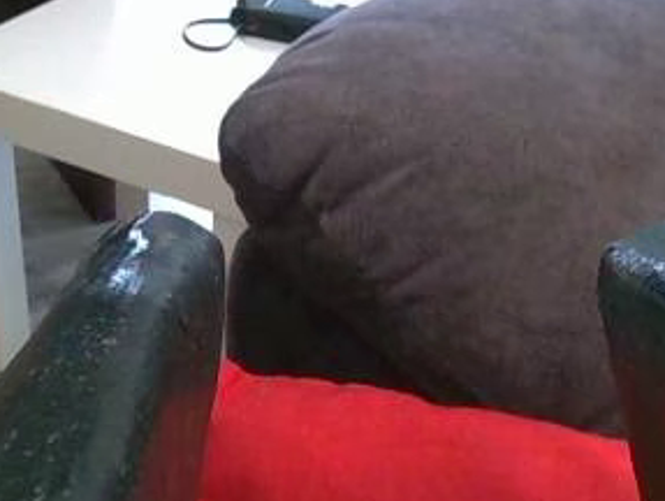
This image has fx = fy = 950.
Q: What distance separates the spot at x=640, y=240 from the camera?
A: 10.0 cm
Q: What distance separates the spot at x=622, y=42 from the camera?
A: 40.6 cm
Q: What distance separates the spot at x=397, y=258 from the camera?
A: 34.5 cm
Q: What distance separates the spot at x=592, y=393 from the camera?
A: 32.9 cm
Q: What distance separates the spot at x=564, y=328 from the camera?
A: 32.8 cm
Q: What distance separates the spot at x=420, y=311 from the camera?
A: 34.6 cm
